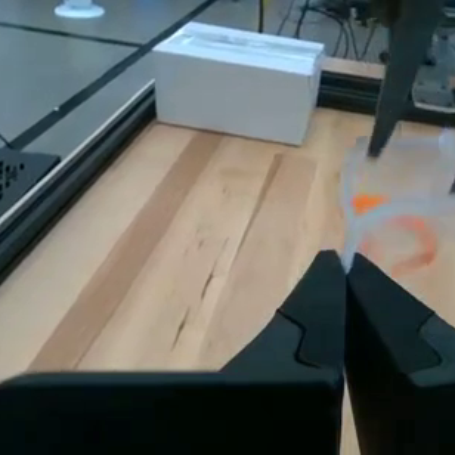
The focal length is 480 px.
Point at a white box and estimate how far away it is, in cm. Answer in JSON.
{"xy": [235, 76], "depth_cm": 46.5}
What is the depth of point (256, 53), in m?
0.481
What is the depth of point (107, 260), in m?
0.338
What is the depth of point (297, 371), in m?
0.057
